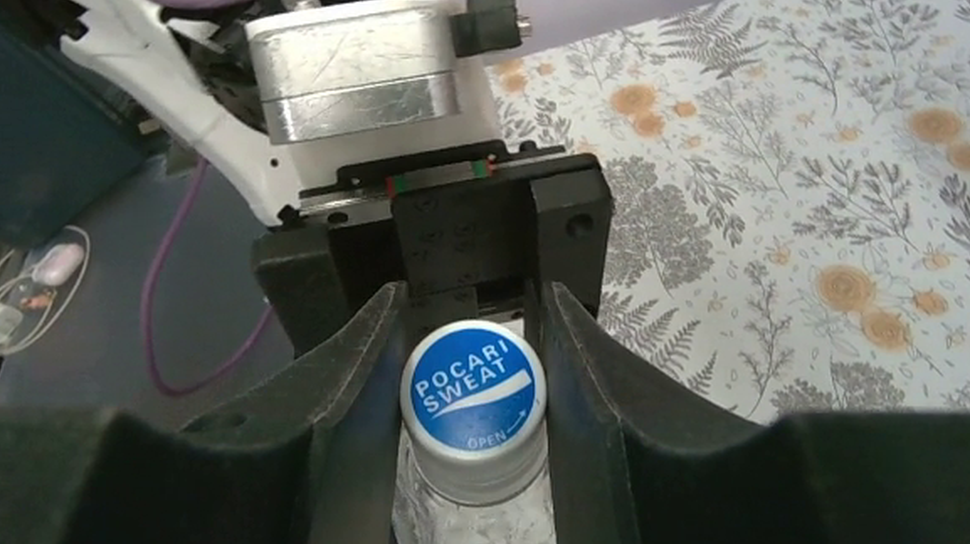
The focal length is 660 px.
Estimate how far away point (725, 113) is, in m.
0.63
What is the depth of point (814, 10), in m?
0.68
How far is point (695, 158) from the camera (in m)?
0.61
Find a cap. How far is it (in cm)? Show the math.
Pixel: (473, 385)
Opposite edges: (473, 321), (473, 504)
Apparent size = 504 - 321 = 183 px
Actual size ≈ 3.7 cm
Depth = focal length × actual size / apparent size = 660 × 3.7 / 183 = 13.3 cm
